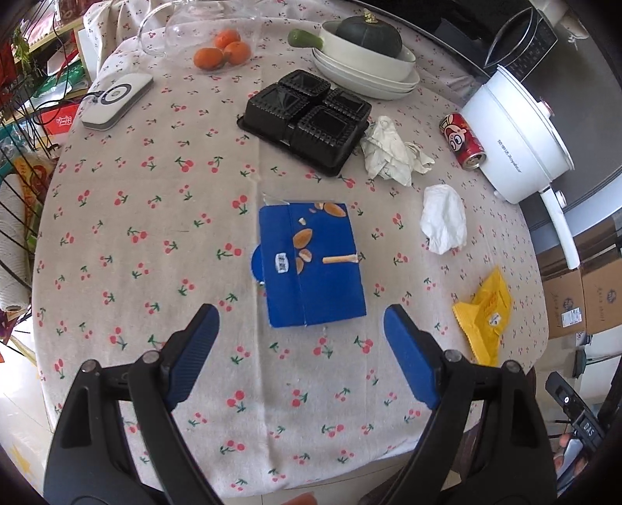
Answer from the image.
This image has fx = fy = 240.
Has the point at x=352, y=429 got more than 86 millimeters of space between it and the camera? yep
How far does the camera sit from the point at x=318, y=270? 164 millimeters
Is the point at x=376, y=335 or is the point at x=411, y=251 the farther one from the camera? the point at x=411, y=251
Which one's further back, the point at x=255, y=392 or the point at x=370, y=44? the point at x=370, y=44
Tell me how far into the scene the point at x=481, y=272 sits, measured from the camera. 228 millimeters
